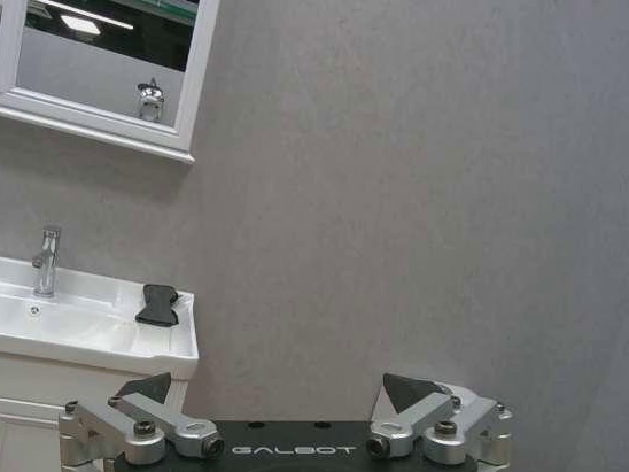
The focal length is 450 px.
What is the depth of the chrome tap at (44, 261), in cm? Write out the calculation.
True size ≈ 18.8 cm
Edges: (41, 295), (49, 225)
Apparent size = √((49 - 41)² + (295 - 225)²) = 70 px
Depth = focal length × true size / apparent size = 450 × 18.8 / 70 = 120.9 cm
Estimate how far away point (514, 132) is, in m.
1.331
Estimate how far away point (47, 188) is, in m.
1.197
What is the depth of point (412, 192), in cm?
133.0
